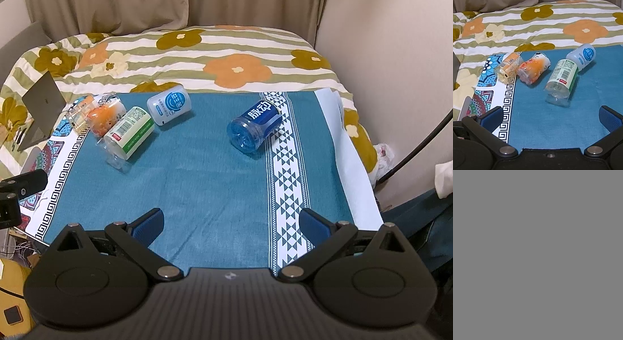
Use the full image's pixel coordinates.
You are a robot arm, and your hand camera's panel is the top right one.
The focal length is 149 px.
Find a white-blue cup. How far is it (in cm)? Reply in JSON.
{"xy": [582, 56], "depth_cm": 40.0}
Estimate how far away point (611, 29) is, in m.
0.909
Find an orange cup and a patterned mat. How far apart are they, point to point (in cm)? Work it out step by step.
Orange cup: pixel (533, 67), depth ≈ 39.0 cm
Patterned mat: pixel (488, 90), depth ≈ 41.3 cm
Gap across the image ≈ 15.4 cm
Depth gap = 41.3 - 39.0 = 2.3 cm
Straight-line distance = sqrt(gap across the image^2 + depth gap^2) = sqrt(15.4^2 + 2.3^2) = 15.6 cm
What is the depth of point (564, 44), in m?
0.833
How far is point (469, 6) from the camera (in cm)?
131.4
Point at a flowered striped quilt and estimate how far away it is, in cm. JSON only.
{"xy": [554, 25], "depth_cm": 98.2}
